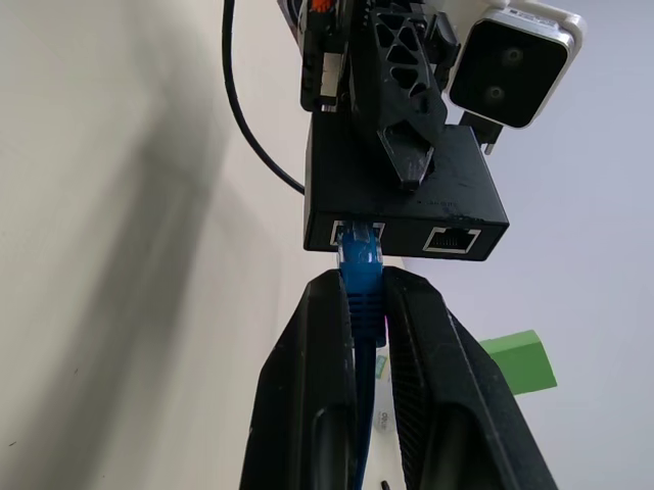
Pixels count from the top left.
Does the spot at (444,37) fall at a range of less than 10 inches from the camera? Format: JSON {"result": true}
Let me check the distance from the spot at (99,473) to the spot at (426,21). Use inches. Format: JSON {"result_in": 7.5}
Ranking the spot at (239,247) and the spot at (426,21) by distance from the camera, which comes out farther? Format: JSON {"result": "spot at (239,247)"}
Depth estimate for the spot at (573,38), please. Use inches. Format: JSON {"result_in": 5.8}
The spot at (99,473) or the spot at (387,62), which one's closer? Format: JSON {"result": "spot at (387,62)"}
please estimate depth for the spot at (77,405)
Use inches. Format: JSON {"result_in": 5.4}
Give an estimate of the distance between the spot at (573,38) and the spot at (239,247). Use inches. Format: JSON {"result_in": 8.4}
